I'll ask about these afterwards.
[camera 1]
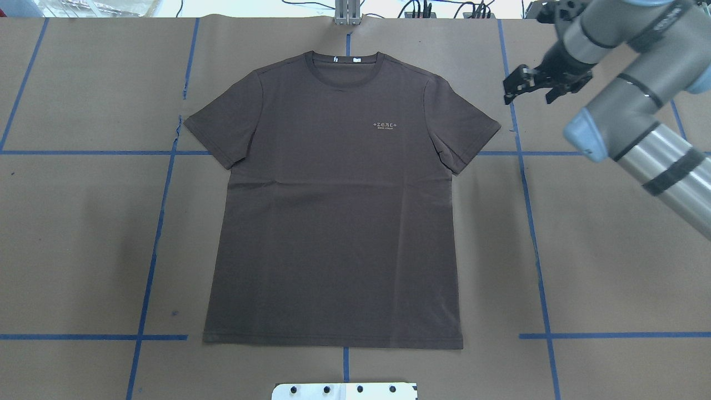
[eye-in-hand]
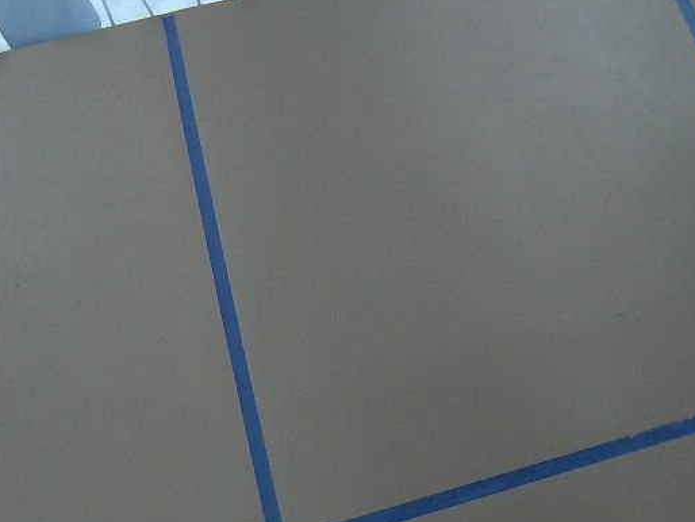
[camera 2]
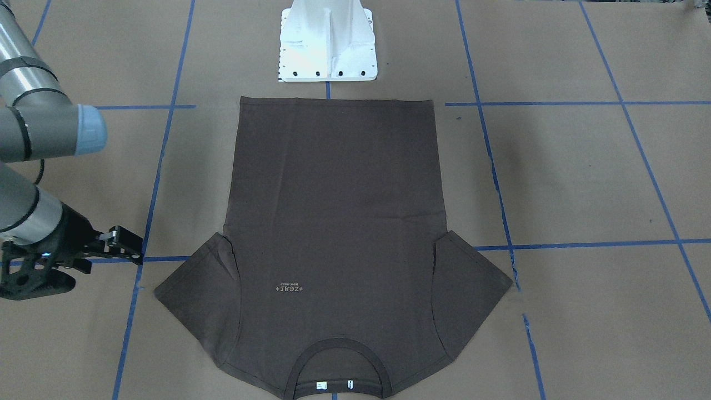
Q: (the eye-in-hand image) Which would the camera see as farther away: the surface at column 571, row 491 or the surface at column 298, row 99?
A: The surface at column 298, row 99.
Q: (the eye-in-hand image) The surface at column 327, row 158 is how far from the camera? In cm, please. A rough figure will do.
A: 46 centimetres.
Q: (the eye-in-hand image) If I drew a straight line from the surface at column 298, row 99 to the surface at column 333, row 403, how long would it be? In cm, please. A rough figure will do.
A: 23 centimetres.
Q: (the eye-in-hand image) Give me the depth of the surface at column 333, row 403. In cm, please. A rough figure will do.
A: 42 centimetres.
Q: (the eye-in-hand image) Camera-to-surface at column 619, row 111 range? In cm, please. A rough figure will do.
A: 47 centimetres.
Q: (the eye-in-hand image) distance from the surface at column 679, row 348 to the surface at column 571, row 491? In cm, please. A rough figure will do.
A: 12 centimetres.
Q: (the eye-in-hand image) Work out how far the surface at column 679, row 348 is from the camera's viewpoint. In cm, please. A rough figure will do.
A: 42 centimetres.
